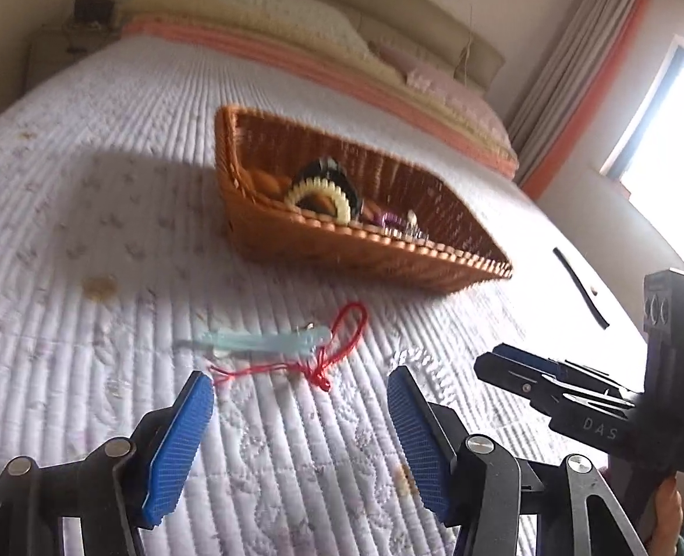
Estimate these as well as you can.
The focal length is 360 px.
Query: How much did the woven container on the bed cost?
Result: I can't tell from the photo.
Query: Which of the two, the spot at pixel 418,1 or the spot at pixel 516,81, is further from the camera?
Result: the spot at pixel 516,81
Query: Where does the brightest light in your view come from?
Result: It comes from the window on the right, which looks washed out.
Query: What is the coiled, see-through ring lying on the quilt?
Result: It looks like a clear spiral hair tie.
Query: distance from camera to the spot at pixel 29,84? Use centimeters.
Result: about 94.0 cm
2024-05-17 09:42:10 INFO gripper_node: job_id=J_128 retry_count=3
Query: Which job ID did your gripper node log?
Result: J_128
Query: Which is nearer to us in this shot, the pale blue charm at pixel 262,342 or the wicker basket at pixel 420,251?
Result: the pale blue charm
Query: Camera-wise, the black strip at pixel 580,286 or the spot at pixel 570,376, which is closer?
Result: the spot at pixel 570,376
